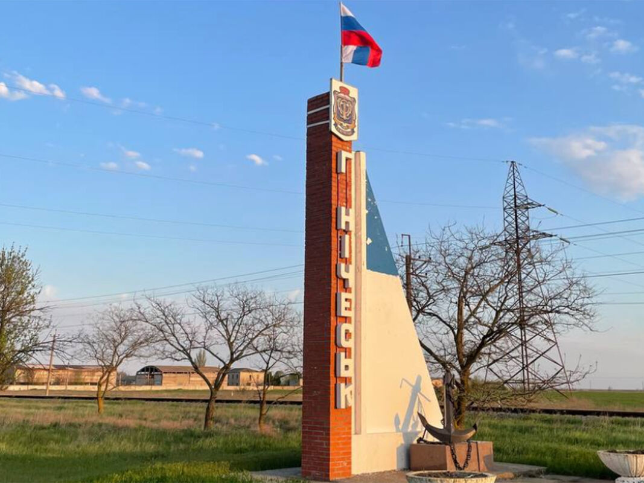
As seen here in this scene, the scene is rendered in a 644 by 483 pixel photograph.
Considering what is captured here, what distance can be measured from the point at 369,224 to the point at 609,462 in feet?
21.1

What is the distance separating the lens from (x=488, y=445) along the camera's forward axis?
45.4ft

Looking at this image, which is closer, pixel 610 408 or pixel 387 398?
pixel 387 398

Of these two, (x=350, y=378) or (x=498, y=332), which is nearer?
(x=350, y=378)

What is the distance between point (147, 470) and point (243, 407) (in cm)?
2884

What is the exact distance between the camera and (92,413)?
35298mm

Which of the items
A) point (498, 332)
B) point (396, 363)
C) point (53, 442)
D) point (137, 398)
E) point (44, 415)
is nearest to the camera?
point (396, 363)

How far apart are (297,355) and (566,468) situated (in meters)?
13.3

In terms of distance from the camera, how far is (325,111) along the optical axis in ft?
45.4

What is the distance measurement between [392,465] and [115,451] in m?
9.40

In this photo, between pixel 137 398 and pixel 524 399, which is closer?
pixel 524 399

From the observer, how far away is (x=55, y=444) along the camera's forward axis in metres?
21.0

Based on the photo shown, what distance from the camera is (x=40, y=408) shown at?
133 feet

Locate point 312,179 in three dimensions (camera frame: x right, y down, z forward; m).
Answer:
(-0.20, -1.28, 13.77)

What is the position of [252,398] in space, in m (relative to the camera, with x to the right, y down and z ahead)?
(-5.01, 11.38, 48.67)

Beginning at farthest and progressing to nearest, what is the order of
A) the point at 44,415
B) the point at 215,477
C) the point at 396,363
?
1. the point at 44,415
2. the point at 396,363
3. the point at 215,477

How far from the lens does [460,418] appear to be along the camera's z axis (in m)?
18.0

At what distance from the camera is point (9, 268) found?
24639mm

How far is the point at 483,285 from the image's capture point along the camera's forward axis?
719 inches

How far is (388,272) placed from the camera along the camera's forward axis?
14610mm

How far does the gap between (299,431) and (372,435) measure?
1274 centimetres

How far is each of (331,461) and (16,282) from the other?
16964 millimetres

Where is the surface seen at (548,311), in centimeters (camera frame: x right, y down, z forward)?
(609, 189, 1791)
